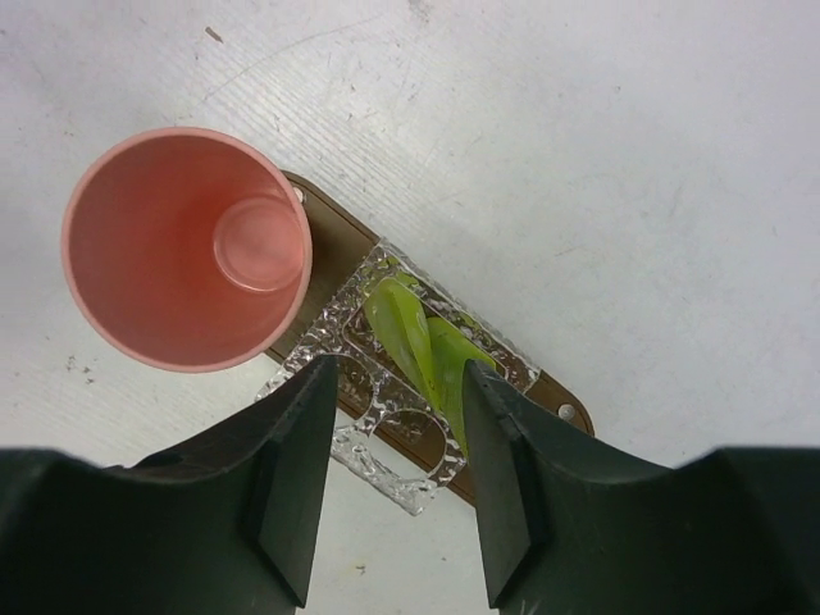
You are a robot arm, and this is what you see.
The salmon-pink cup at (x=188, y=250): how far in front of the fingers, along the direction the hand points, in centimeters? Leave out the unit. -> 11.5
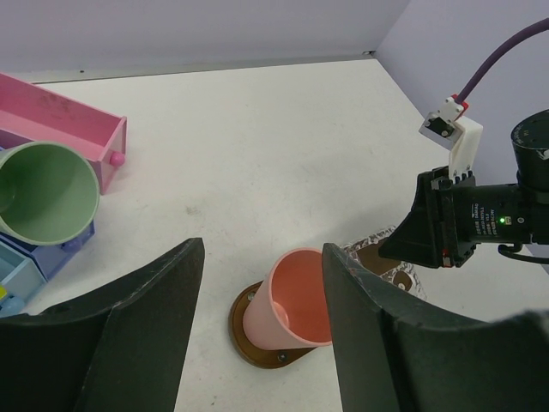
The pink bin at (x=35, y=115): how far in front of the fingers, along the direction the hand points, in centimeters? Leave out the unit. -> 28.8
